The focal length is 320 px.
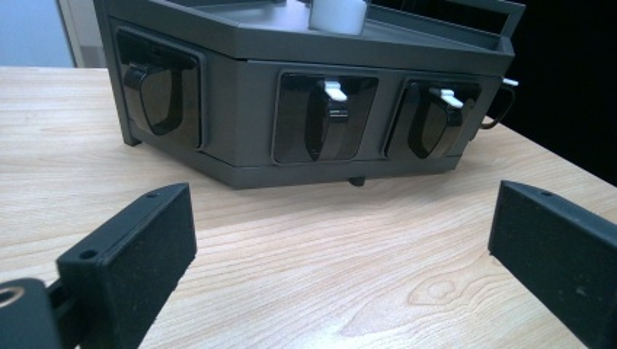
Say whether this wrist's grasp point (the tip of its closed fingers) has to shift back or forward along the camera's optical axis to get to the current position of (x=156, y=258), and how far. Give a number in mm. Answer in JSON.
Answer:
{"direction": "back", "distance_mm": 40}

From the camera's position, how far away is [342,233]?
25.1 centimetres

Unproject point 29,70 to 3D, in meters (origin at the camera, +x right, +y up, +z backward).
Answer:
(-0.358, 0.135, -0.403)

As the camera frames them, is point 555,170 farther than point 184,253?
Yes

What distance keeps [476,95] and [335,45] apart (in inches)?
5.81

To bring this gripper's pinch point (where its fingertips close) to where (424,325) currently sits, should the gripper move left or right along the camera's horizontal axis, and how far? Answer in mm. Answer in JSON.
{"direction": "right", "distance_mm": 62}

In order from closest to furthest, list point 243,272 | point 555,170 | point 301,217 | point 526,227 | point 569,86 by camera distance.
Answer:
1. point 526,227
2. point 243,272
3. point 301,217
4. point 555,170
5. point 569,86

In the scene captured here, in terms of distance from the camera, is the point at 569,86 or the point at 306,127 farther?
the point at 569,86

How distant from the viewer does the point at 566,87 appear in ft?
2.491

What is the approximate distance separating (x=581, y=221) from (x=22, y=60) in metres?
1.669

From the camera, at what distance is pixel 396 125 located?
0.276 m

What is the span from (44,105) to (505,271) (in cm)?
47.2

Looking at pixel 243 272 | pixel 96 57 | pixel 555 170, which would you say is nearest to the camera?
pixel 243 272

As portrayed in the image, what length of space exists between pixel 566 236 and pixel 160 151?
30.8 cm

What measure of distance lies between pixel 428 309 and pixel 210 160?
0.643 feet

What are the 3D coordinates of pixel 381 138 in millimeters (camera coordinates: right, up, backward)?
(66, 33, -286)

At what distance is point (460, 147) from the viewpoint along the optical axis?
32.8cm

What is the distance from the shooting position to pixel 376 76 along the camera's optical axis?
24.3 cm

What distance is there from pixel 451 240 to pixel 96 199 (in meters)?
0.284

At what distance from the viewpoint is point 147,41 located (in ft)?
0.729

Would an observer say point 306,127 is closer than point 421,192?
Yes

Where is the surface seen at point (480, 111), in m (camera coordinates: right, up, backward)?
(0.167, 0.062, -0.305)

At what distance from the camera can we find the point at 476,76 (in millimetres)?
277

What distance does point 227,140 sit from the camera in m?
0.239

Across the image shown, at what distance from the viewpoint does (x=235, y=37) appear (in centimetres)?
19.4

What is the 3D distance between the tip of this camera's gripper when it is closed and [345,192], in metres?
0.185

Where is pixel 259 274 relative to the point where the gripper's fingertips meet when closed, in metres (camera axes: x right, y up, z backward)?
(-0.041, -0.057, -0.093)
